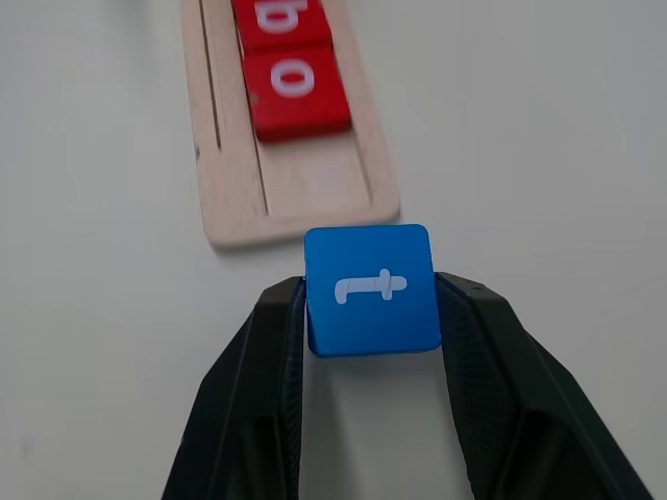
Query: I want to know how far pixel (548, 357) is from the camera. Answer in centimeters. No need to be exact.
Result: 7
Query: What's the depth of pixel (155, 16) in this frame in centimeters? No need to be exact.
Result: 15
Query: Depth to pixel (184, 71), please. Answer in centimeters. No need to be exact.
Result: 15
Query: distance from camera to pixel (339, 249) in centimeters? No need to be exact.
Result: 10
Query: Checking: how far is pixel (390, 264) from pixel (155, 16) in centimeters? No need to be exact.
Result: 13
